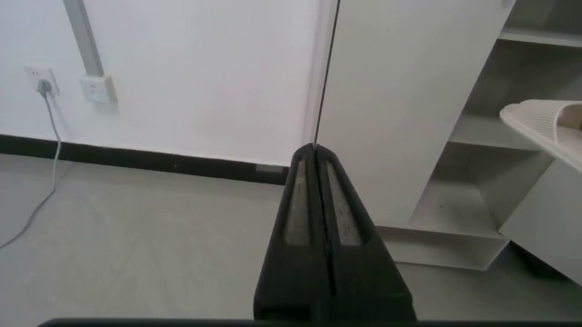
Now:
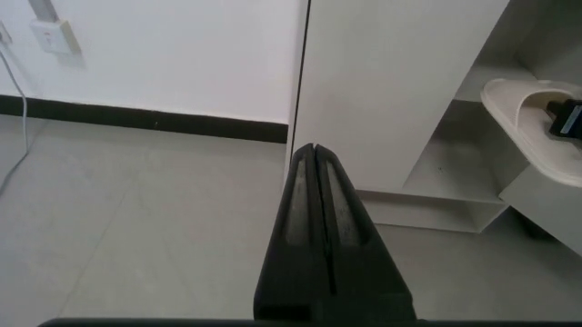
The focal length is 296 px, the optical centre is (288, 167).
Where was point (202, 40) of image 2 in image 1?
[225, 93]
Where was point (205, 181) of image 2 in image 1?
[221, 219]
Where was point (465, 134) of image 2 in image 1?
[461, 176]
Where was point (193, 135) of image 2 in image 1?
[210, 177]
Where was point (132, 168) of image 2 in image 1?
[152, 206]
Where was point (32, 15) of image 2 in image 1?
[83, 71]
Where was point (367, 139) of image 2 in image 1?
[376, 175]
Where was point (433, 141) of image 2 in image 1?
[434, 178]
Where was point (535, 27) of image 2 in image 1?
[511, 84]
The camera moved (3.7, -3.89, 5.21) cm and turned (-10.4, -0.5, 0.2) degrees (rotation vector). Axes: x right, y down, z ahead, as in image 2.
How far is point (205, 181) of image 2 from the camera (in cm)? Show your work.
In image 1: (221, 219)
Lens distortion: small
With the camera's turn undone = (221, 219) rotated by (10.4, 0.5, -0.2) degrees = (225, 165)
Shift in x = 225 - 205 = 20 px
Pixels from centre = 225 - 288 = -63 px
Depth = (focal length * move right - pixels from centre * move ahead) / shift = (296 * 3.7 - (-63) * 5.21) / 20 = (1095.2 - (-328.23)) / 20 = 1423.43 / 20 = 71.2 cm
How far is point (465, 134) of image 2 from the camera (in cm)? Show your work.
In image 1: (461, 176)
Lens distortion: small
With the camera's turn undone = (461, 176) rotated by (10.4, 0.5, -0.2) degrees = (466, 121)
Shift in y = 121 - 134 = -13 px
Pixels from centre = 121 - 167 = -46 px
Depth = (focal length * move down - pixels from centre * move ahead) / shift = (296 * (-3.89) - (-46) * 5.21) / (-13) = (-1151.44 - (-239.66)) / (-13) = -911.78 / (-13) = 70.1 cm
